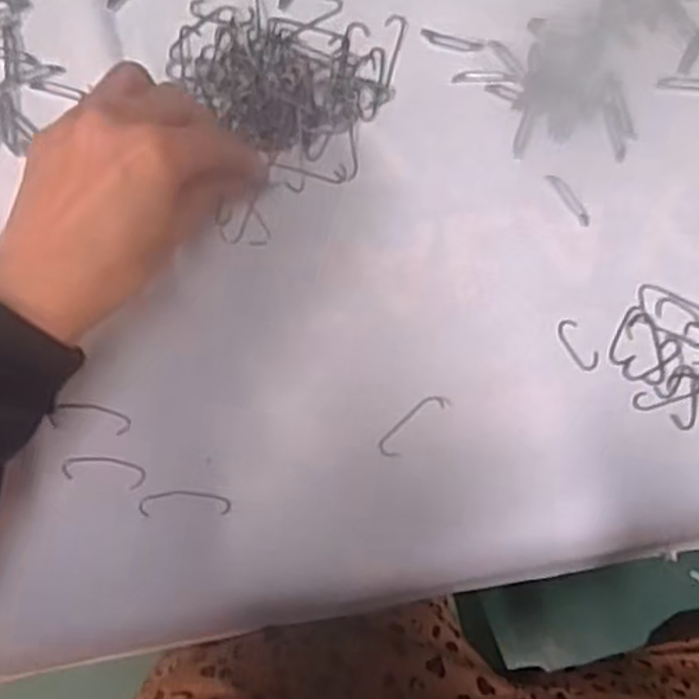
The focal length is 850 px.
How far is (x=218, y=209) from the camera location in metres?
0.459

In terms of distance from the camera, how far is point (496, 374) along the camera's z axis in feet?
1.443

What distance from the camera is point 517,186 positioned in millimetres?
455

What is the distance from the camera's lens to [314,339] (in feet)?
1.447

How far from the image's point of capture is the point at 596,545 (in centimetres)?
42.3

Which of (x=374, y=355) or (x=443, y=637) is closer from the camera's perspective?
(x=374, y=355)

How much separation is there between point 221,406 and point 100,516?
0.082m

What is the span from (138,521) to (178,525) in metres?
0.020

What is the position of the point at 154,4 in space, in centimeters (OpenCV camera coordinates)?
(-10.2, -18.2, 48.1)

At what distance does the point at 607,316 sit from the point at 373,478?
0.150 meters

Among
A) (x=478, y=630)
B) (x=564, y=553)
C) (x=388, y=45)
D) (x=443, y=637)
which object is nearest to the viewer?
(x=564, y=553)

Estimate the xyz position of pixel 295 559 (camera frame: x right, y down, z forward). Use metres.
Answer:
(-0.027, 0.108, 0.429)

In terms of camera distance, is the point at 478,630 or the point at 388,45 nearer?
the point at 388,45

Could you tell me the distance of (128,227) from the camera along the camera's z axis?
0.355m

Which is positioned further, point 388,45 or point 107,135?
point 388,45

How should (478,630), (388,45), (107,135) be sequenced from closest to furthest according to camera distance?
1. (107,135)
2. (388,45)
3. (478,630)

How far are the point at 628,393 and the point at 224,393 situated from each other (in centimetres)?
20.9

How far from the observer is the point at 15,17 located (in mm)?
483

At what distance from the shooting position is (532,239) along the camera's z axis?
449 mm

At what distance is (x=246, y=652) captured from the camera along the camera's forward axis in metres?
0.475

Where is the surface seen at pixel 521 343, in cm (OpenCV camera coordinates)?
(9.1, -0.2, 44.2)

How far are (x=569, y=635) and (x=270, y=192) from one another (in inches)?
34.82

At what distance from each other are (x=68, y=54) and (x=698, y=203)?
0.343m
